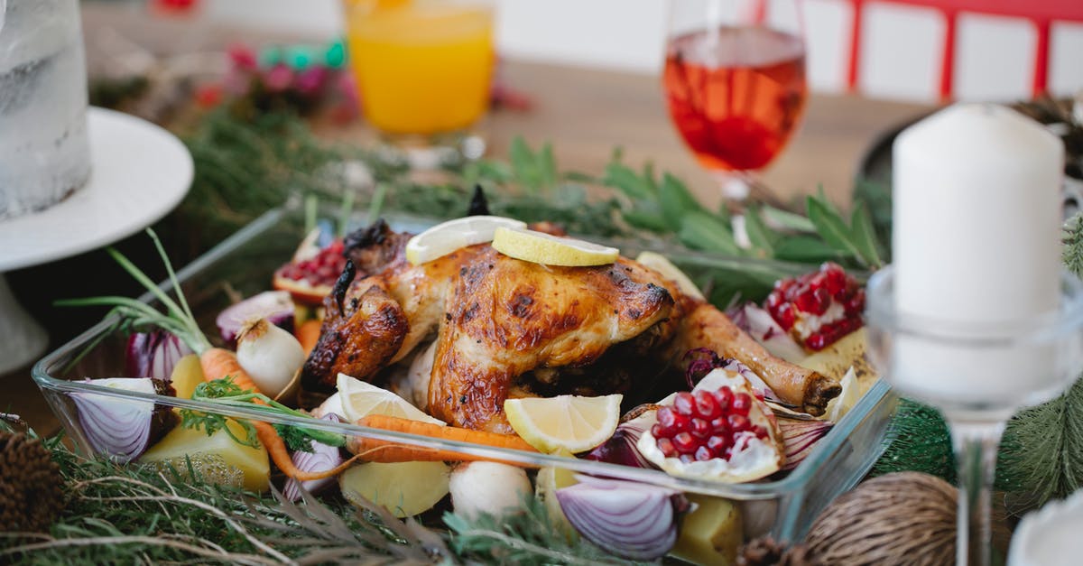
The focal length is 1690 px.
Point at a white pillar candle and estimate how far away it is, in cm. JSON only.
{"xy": [975, 243], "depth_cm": 58.6}
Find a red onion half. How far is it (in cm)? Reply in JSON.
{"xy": [624, 515], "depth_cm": 69.1}
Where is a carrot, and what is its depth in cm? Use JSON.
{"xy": [431, 431], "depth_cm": 75.3}
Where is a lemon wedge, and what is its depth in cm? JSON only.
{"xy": [551, 248], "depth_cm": 78.0}
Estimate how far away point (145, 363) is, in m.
0.86
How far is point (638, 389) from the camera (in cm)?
82.3
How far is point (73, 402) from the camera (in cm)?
77.7
